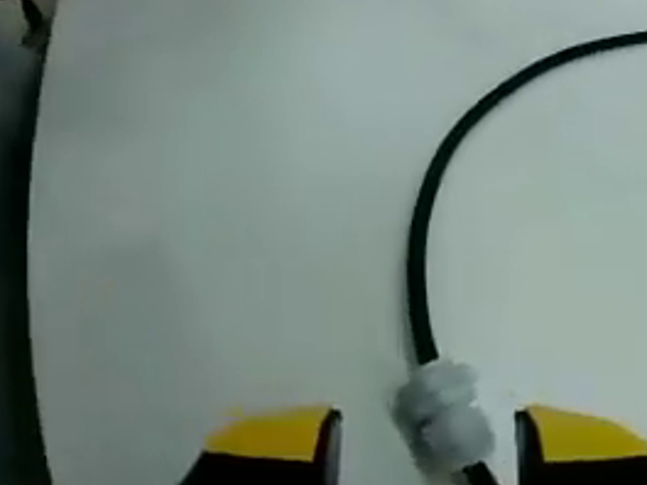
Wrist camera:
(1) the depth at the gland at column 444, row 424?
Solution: 13.5 cm
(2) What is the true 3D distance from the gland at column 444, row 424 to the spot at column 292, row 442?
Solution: 5.6 cm
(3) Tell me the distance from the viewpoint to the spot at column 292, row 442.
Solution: 9.7 cm
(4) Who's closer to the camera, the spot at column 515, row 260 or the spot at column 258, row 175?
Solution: the spot at column 515, row 260
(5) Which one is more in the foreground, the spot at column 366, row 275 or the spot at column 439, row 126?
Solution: the spot at column 366, row 275
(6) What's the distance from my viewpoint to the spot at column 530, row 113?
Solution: 21.0 cm
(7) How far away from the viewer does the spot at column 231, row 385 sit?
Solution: 16.5 cm
